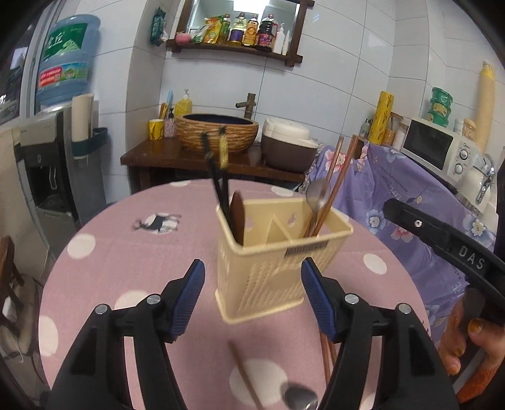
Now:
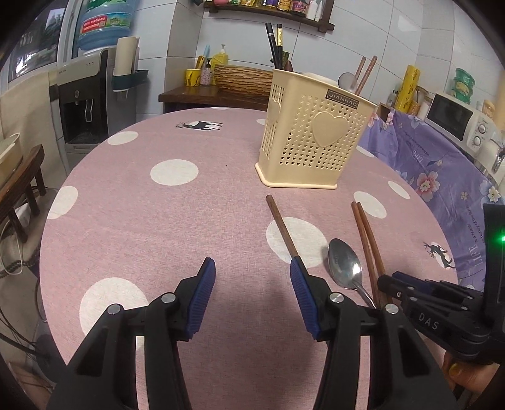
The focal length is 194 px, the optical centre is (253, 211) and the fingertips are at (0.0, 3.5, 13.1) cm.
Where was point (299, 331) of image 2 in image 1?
out of view
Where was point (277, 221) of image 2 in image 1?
[239, 367]
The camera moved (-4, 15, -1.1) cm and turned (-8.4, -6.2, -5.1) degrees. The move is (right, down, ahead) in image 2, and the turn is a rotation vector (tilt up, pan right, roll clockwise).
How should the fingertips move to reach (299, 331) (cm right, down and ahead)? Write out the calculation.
Same point in image 1: out of view, so can't triangulate
Depth ≈ 13.1 cm
Right of the camera ≈ 3.7 cm
Down from the camera ≈ 9.6 cm
From the fingertips = (right, down, depth) - fingertips = (3.7, 9.6, 13.1) - (0.0, 3.5, 13.1) = (3.7, 6.1, 0.0) cm
Would the fingertips close on that exact spot? no
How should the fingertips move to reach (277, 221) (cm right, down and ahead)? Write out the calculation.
Same point in image 1: (239, 367)
Lens distortion: too large to triangulate
Depth ≈ 21.4 cm
Right of the camera = (x - centre x) × depth / focal length = (277 - 253) × 21.4 / 194 = 2.6 cm
Down from the camera = (y - centre y) × depth / focal length = (221 - 211) × 21.4 / 194 = 1.1 cm
From the fingertips = (right, down, depth) - fingertips = (2.6, 1.1, 21.4) - (0.0, 3.5, 13.1) = (2.6, -2.4, 8.3) cm
Would the fingertips close on that exact spot? no
